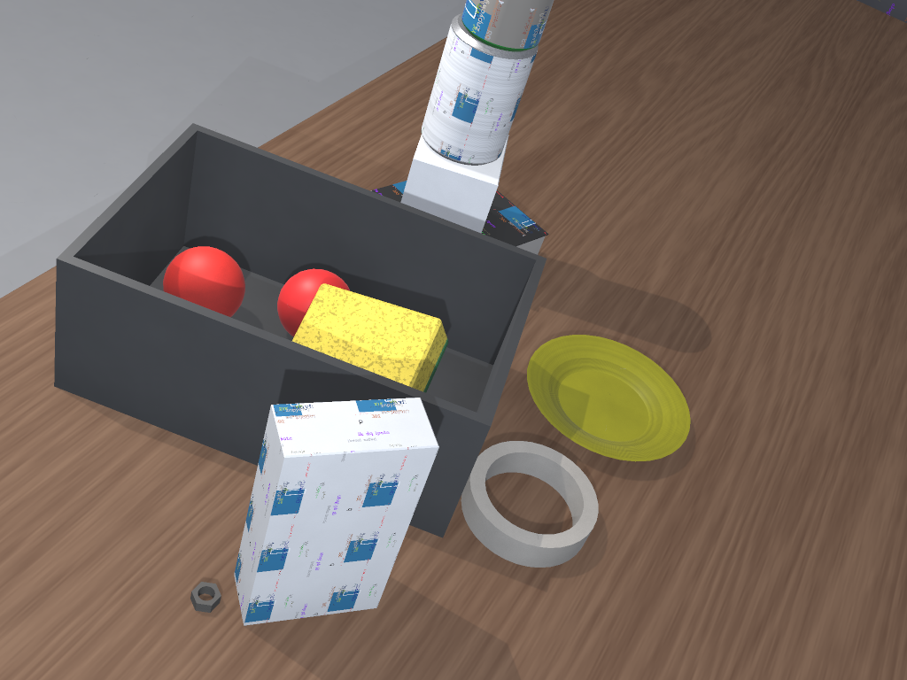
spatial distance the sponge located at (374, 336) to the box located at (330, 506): 19.0 centimeters.
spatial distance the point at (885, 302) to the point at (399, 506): 74.6 centimeters.
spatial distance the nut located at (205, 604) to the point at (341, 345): 20.6 centimeters.
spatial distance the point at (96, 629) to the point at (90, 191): 148.1 centimeters.
